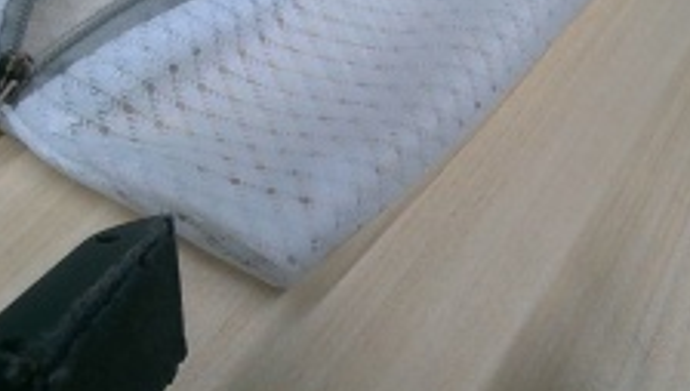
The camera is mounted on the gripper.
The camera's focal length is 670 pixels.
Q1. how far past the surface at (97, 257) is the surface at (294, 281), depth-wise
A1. by 0.047 m

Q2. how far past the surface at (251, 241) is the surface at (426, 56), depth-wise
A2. by 0.027 m

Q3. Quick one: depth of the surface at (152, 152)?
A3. Looks like 0.140 m.

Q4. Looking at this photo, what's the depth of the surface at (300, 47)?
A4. It's roughly 0.158 m from the lens.

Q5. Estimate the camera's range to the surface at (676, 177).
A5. 0.141 m.

